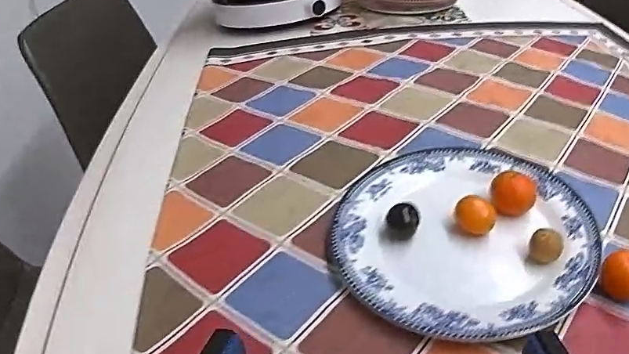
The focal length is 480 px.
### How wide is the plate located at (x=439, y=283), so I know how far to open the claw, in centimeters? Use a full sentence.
For the plate located at (x=439, y=283), the width is 21.6 cm.

